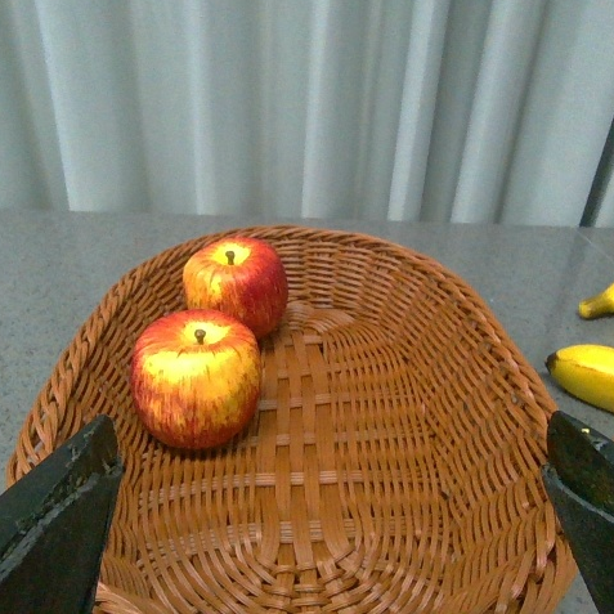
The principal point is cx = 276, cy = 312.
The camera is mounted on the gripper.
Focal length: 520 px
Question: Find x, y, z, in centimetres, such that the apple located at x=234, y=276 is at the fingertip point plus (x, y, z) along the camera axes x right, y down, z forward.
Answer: (-3.5, -4.4, 22.5)

